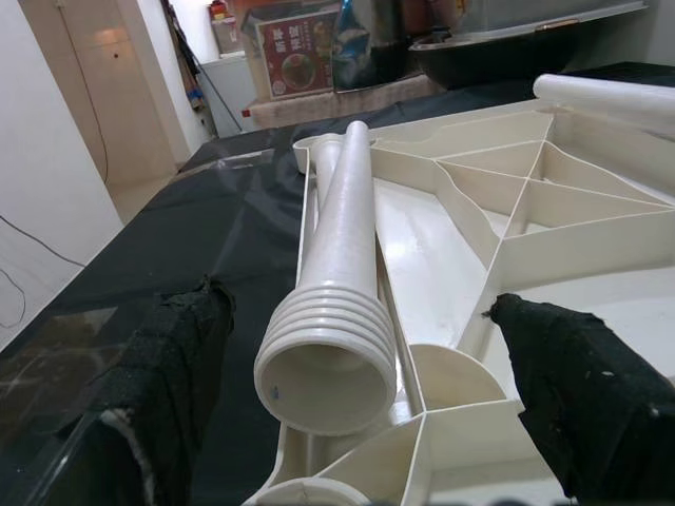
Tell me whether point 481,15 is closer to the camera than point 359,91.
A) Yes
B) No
A
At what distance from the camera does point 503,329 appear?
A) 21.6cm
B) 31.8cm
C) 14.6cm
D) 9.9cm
D
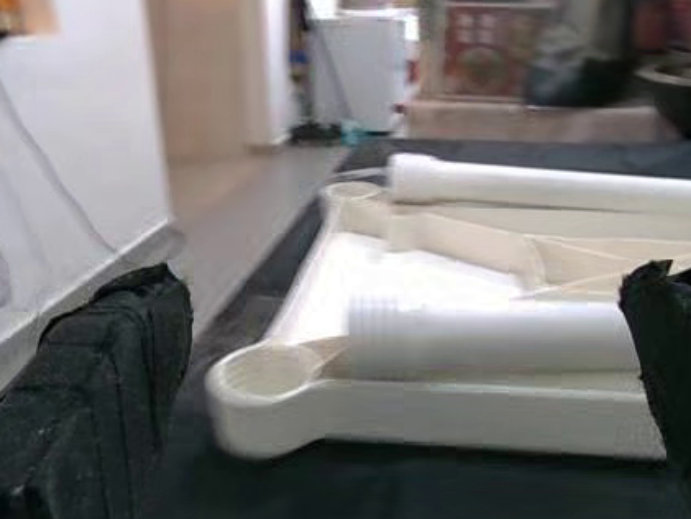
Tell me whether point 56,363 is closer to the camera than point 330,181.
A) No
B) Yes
B
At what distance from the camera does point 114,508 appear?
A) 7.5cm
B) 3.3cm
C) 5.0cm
A
